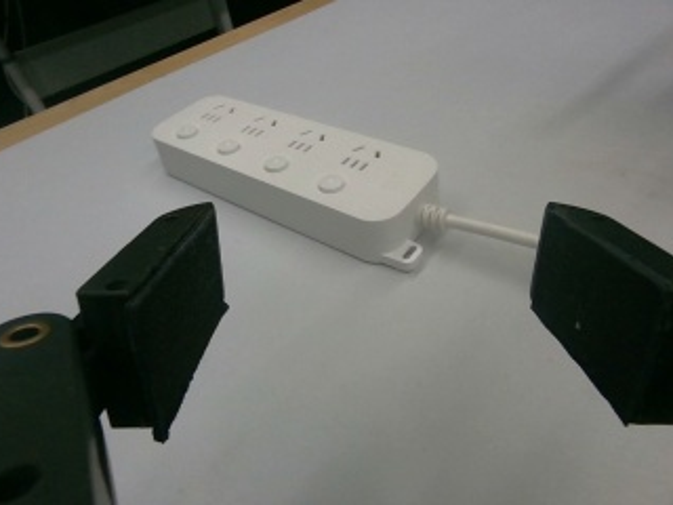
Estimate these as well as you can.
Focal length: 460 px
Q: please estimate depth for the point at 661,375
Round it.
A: 8 cm
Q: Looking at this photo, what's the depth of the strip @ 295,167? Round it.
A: 27 cm
